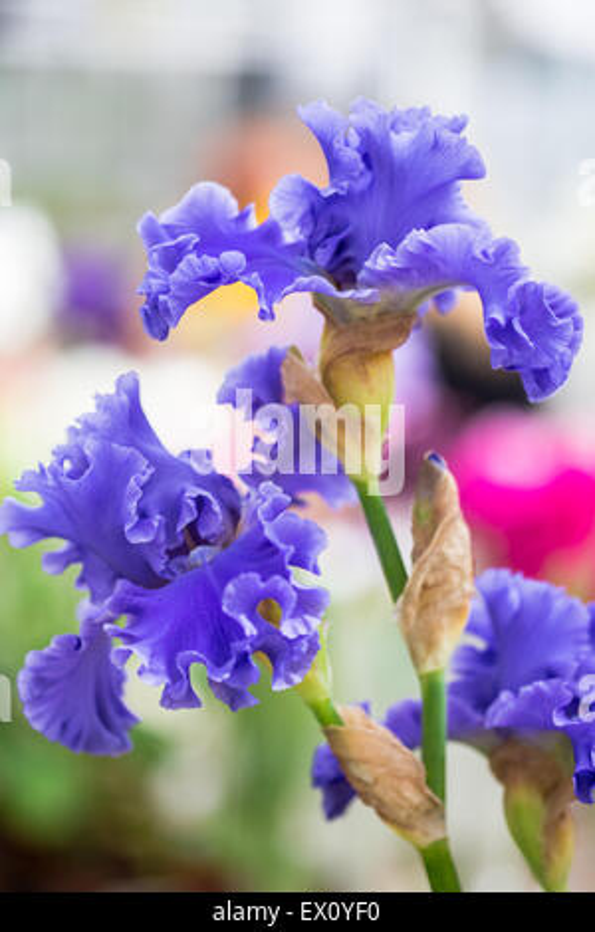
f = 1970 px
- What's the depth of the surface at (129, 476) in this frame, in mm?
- Around 545 millimeters
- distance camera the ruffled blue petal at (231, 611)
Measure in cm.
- Around 52.5 centimeters
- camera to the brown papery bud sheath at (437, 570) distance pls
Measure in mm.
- Around 553 millimeters
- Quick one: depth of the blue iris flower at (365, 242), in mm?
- Around 560 millimeters
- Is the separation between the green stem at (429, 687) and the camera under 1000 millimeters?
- Yes
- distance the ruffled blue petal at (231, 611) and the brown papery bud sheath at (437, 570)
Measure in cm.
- Around 6.4 centimeters
